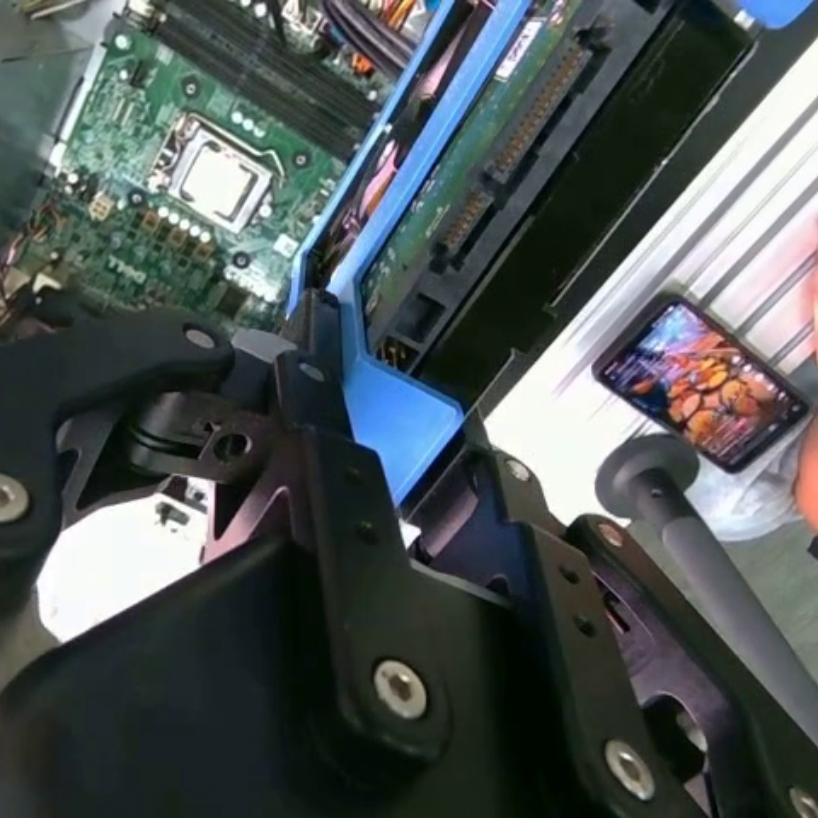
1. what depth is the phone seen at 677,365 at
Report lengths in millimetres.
479
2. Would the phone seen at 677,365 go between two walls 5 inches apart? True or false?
true
